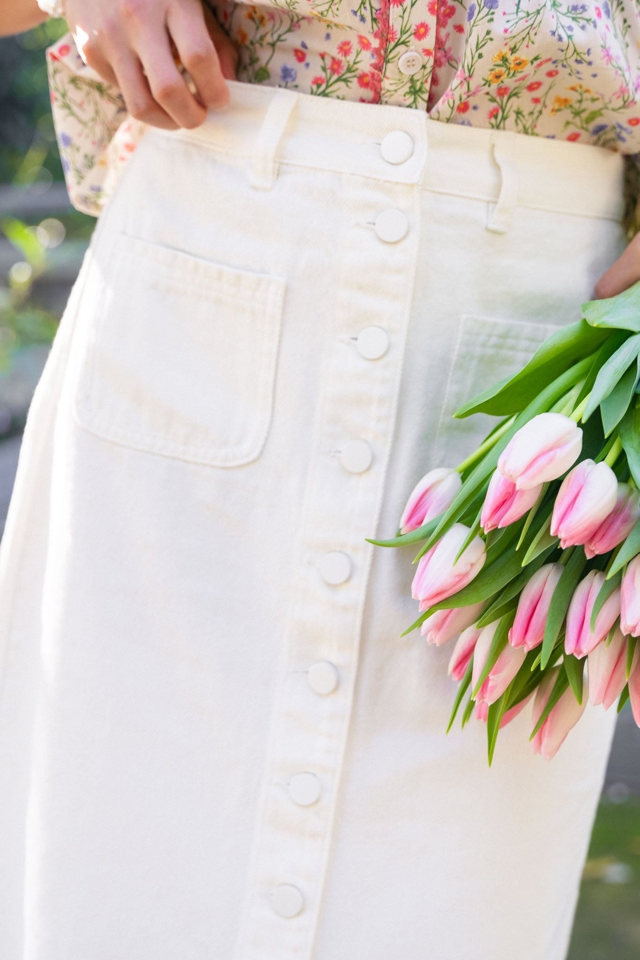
The belt loop located at (271, 138) length (cm)? Just the number.
7

Would you say the patch pocket located at (181, 356) is wider than 24 centimeters?
Nope

Check whether the width of the belt loop located at (271, 138) is under 3.5 centimeters.
Yep

If I'm looking through this camera, how far away is the blouse sleeve located at (88, 127) (cm)? Just the number.
110

